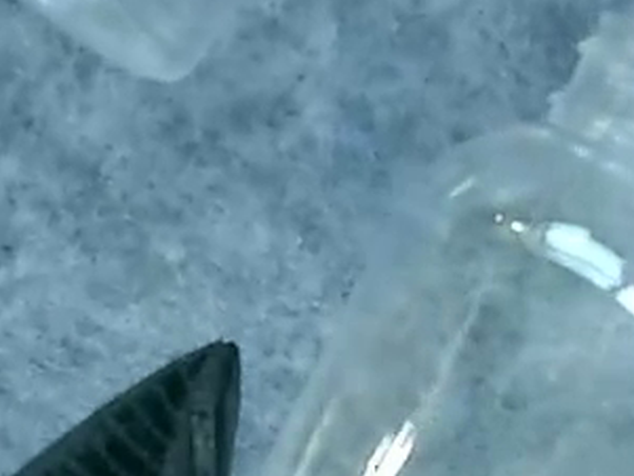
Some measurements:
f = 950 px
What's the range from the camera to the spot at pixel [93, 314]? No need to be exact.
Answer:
Close to 14 centimetres.
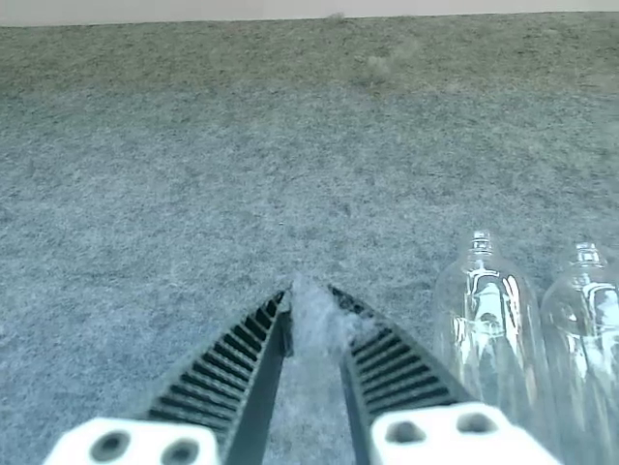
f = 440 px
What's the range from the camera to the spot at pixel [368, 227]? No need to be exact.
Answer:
Close to 24 centimetres.
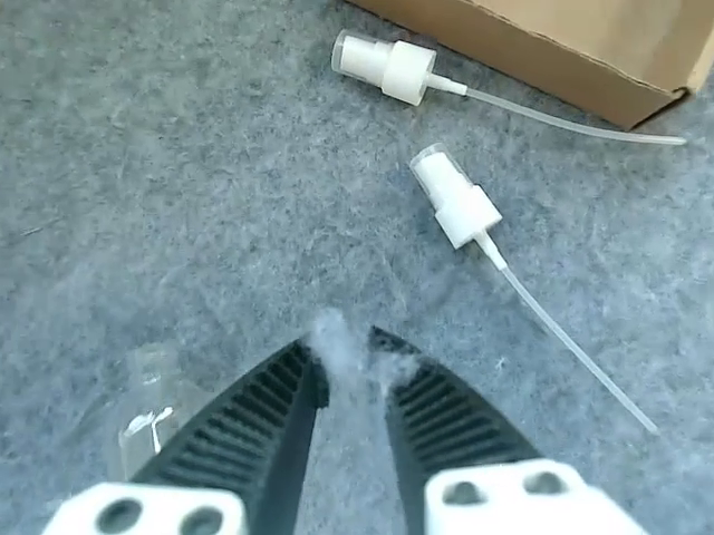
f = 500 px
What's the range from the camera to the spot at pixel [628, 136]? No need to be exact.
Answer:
Close to 21 centimetres.
